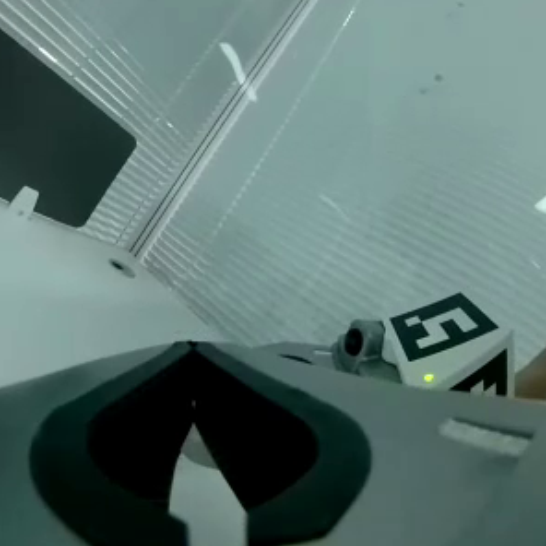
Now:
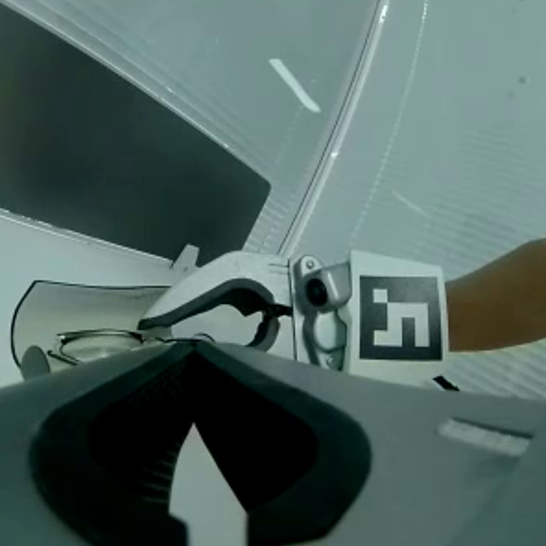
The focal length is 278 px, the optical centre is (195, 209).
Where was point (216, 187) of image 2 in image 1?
[66, 128]
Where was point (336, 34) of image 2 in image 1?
[252, 2]
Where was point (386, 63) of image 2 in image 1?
[304, 43]
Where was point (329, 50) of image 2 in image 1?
[239, 17]
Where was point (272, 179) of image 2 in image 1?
[149, 137]
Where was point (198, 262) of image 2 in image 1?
[38, 208]
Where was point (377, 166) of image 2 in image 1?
[268, 142]
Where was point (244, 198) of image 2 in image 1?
[102, 146]
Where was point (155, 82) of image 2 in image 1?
[13, 11]
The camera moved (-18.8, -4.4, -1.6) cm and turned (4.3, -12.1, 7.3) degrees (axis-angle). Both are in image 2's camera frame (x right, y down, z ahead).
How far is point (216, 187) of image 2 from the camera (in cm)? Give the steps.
Same point in image 1: (66, 128)
Lens distortion: too large to triangulate
Estimated depth: about 54.2 cm
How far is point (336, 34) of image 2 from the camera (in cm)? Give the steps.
Same point in image 1: (252, 2)
Lens distortion: too large to triangulate
Estimated depth: about 71.1 cm
